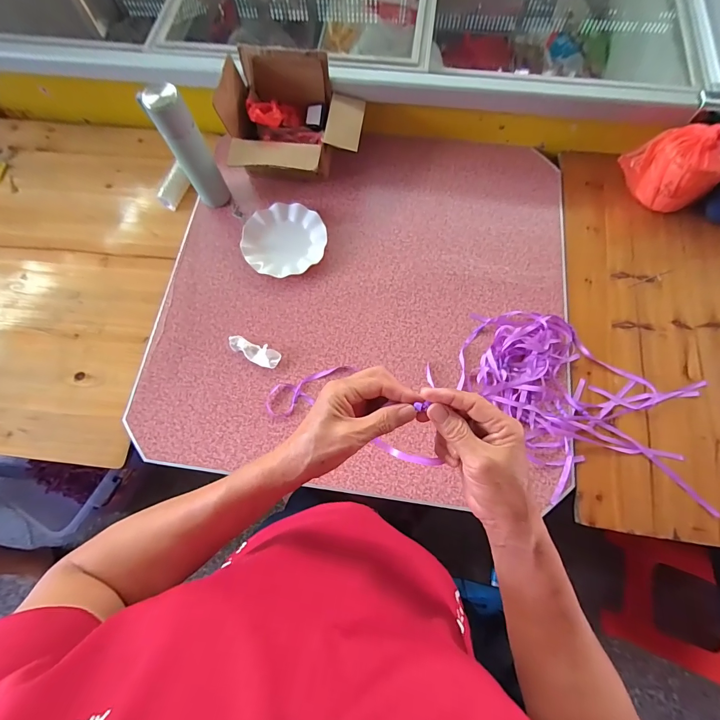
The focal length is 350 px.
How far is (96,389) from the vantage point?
73.5cm

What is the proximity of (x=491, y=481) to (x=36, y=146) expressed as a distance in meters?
1.257

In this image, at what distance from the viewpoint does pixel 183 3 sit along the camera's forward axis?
81.8 centimetres

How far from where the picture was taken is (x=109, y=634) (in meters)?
0.195

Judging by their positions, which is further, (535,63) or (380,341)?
(535,63)

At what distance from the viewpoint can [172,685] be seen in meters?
0.174

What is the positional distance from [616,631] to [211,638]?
4.590 feet

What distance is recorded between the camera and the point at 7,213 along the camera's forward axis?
81.9cm

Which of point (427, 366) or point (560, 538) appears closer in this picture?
point (427, 366)

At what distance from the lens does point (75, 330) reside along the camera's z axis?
30.38 inches

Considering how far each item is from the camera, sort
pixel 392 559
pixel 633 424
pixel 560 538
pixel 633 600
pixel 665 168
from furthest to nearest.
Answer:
pixel 560 538 → pixel 633 600 → pixel 665 168 → pixel 633 424 → pixel 392 559

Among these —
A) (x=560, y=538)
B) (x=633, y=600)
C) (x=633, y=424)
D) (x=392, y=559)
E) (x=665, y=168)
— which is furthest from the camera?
(x=560, y=538)

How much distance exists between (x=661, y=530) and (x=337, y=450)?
0.636 meters

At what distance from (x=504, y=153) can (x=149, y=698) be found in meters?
1.026

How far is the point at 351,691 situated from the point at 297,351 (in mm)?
569

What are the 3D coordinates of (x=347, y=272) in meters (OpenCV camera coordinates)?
(-0.027, -0.189, 0.759)

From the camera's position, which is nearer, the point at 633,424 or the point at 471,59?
the point at 633,424

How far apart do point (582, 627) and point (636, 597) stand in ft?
3.587

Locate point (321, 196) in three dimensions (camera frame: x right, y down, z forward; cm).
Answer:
(-8.8, -37.8, 81.4)

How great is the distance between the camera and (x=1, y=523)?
1248mm

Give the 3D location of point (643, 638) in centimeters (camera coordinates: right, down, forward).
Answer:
(80.9, 79.3, 100.2)

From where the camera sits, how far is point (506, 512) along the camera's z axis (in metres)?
0.290

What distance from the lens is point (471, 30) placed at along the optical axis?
1123 mm
